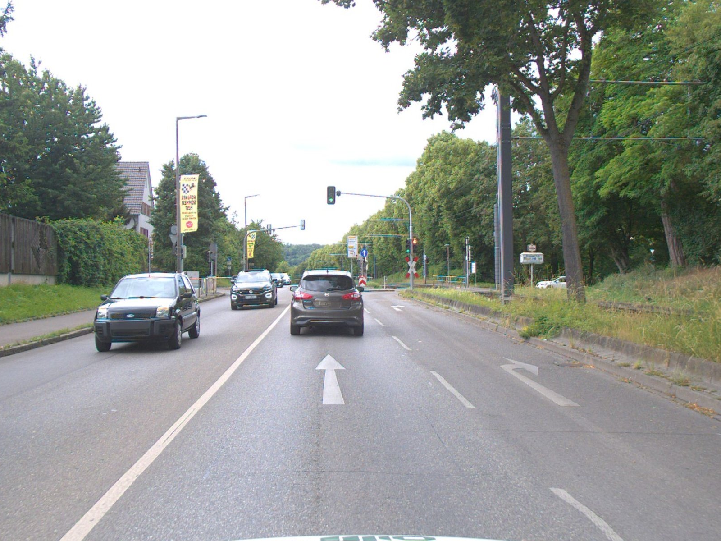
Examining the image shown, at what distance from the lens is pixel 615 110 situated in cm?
3861

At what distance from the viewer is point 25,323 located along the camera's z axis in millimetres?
20816

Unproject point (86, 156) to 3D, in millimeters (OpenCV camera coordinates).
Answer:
(-14322, -5658, 37608)

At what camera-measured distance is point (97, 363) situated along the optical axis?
12.8 metres

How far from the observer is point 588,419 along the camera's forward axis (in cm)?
763

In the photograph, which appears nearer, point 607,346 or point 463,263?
point 607,346

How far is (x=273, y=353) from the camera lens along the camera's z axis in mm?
13489

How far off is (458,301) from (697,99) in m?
12.8

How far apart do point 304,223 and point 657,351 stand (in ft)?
205

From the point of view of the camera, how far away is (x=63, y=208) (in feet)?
122

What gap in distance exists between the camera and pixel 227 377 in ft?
34.1

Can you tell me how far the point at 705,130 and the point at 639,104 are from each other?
7148 millimetres

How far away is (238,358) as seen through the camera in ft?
41.8

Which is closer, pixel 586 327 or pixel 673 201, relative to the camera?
pixel 586 327

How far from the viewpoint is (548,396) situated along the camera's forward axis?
8.97 meters

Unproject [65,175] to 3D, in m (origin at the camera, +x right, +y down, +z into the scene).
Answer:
(-15.17, -4.63, 36.92)

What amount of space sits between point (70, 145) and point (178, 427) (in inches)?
1333

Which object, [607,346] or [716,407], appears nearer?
[716,407]

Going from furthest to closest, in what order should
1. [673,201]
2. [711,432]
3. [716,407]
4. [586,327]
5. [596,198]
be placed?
1. [596,198]
2. [673,201]
3. [586,327]
4. [716,407]
5. [711,432]

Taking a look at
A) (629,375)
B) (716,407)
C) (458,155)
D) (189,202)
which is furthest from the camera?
(458,155)

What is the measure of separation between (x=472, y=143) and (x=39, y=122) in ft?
150

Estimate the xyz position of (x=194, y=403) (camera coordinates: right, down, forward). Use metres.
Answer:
(-1.93, 1.47, 8.39)

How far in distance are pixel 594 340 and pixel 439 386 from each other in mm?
5390
